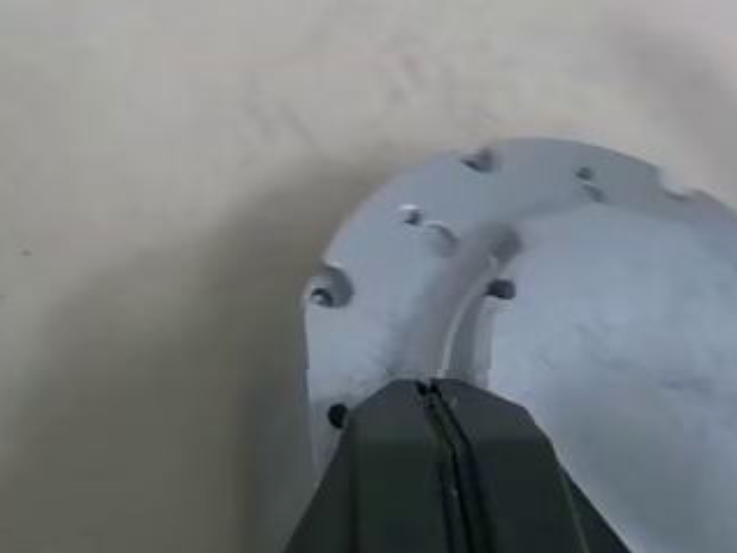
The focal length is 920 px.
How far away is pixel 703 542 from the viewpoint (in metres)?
0.107

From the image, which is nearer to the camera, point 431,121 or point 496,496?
point 496,496

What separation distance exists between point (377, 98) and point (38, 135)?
6.5 cm

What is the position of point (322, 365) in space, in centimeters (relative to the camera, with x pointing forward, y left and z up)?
(10.6, 0.5, -1.0)

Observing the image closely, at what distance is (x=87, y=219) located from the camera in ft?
0.448

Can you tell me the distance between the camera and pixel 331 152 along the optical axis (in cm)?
16.5

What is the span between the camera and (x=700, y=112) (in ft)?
0.738

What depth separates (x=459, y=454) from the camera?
0.248 ft

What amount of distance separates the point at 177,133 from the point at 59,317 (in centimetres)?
4.0

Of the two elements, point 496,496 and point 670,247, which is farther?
point 670,247

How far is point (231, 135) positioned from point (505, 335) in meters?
0.066

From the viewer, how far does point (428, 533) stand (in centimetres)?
6.5

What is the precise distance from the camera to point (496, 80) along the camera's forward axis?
196 millimetres

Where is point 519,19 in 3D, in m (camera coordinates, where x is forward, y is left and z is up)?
(0.210, -0.034, 0.057)

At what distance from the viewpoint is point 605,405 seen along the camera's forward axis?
0.369ft

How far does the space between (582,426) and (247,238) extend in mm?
64

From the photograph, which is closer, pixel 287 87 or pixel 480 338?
pixel 480 338

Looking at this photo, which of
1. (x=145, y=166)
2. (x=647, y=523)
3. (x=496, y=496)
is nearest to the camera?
(x=496, y=496)

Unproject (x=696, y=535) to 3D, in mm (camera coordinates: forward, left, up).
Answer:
(107, -39, -31)

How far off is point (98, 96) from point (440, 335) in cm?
7.3

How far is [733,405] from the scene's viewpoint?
11.9cm

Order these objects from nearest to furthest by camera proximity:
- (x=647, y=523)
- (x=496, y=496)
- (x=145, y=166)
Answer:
(x=496, y=496) → (x=647, y=523) → (x=145, y=166)

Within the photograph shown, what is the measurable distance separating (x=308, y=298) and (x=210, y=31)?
2.98 inches
